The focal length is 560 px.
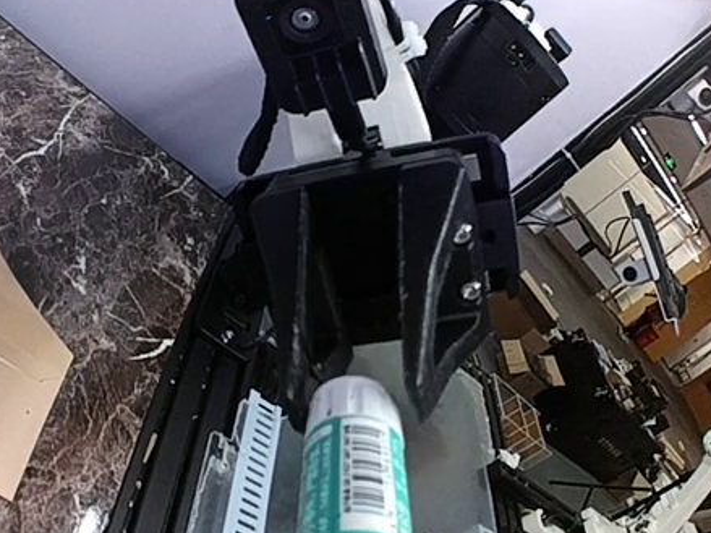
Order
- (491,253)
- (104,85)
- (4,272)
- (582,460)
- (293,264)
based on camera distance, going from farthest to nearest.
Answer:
1. (582,460)
2. (104,85)
3. (4,272)
4. (491,253)
5. (293,264)

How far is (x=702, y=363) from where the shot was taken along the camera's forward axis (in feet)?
15.641

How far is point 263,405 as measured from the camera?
522mm

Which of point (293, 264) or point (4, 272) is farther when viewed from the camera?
point (4, 272)

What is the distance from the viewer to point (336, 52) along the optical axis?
0.164 m

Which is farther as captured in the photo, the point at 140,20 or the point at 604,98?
the point at 604,98

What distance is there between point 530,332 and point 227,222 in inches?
126.87

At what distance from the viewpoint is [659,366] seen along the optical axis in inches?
189.26

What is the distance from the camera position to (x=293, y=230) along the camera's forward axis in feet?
0.552

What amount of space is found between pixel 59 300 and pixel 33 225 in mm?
78

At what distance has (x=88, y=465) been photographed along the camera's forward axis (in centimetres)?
34.0

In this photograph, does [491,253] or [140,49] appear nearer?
[491,253]

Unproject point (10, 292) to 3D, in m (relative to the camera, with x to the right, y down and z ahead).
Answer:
(-0.245, 0.018, 0.344)

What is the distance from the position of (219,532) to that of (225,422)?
109 millimetres

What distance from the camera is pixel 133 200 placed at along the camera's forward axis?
56.1cm

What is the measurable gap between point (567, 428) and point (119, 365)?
3.345m

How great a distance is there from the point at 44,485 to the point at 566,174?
699mm

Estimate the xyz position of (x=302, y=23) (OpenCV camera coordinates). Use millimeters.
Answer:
(-16, -74, 157)

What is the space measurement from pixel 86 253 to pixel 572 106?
0.621m

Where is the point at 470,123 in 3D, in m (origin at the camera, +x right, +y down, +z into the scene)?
(0.053, -0.066, 0.249)

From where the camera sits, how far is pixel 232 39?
658 millimetres

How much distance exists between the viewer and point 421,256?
14.9cm

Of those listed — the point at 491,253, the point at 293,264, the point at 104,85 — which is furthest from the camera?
the point at 104,85
